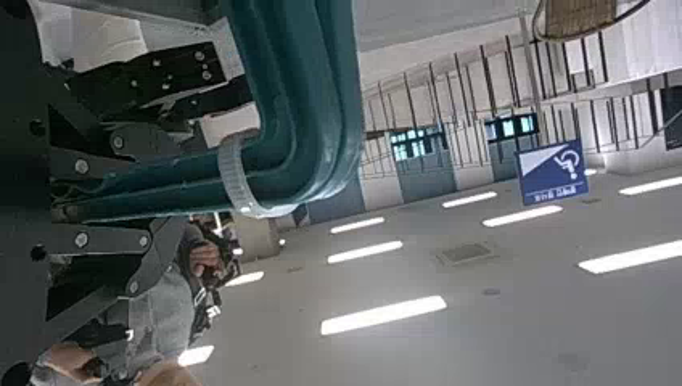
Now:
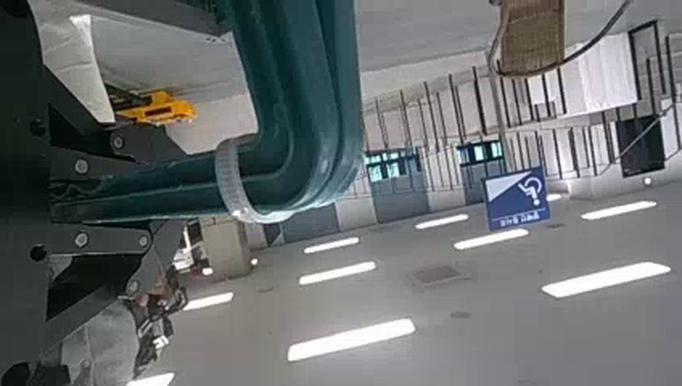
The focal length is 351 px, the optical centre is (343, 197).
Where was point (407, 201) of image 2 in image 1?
[433, 180]
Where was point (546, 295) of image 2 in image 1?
[583, 271]
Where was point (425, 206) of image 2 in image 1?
[452, 184]
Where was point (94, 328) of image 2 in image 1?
[155, 297]
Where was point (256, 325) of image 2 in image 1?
[288, 302]
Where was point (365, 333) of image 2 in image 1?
[396, 310]
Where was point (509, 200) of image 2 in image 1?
[543, 174]
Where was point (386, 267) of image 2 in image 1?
[414, 246]
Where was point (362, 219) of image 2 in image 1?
[388, 199]
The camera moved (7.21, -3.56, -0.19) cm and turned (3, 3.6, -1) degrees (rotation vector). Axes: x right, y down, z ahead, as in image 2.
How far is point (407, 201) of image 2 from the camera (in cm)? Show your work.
Same point in image 1: (433, 180)
Lens distortion: small
Without the rotation = (433, 180) rotated by (-3, -3.6, 1) degrees = (410, 200)
Parallax in x = 410 - 407 = 3 px, too small to triangulate
Depth ~ 827.6 cm
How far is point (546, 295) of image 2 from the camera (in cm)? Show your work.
Same point in image 1: (583, 271)
Lens distortion: small
Without the rotation = (583, 271) rotated by (-3, -3.6, 1) degrees = (553, 291)
Parallax in x = 553 - 546 = 7 px, too small to triangulate
Depth ~ 345.8 cm
